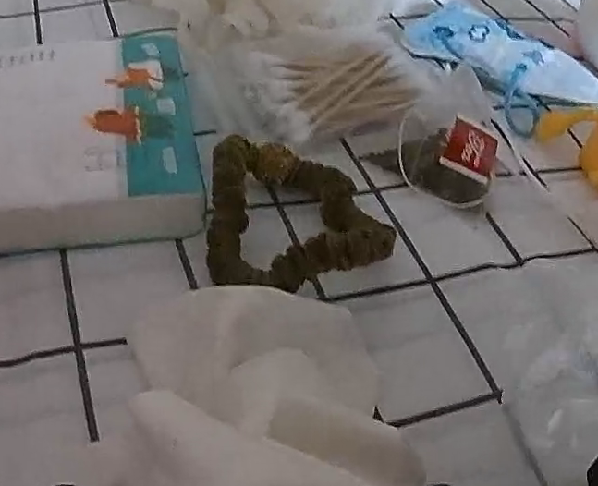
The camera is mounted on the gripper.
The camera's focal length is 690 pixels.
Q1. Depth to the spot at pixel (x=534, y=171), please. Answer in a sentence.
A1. The range from the camera to the spot at pixel (x=534, y=171) is 28.3 cm.

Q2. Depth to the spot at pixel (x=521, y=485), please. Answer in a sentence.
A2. The range from the camera to the spot at pixel (x=521, y=485) is 17.5 cm.

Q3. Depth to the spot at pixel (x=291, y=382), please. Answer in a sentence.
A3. The range from the camera to the spot at pixel (x=291, y=382) is 16.4 cm.

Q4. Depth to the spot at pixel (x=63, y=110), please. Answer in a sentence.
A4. The range from the camera to the spot at pixel (x=63, y=110) is 24.0 cm.

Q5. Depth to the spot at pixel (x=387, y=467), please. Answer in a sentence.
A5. The range from the camera to the spot at pixel (x=387, y=467) is 14.2 cm.

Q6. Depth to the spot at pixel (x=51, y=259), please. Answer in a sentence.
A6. The range from the camera to the spot at pixel (x=51, y=259) is 21.6 cm.

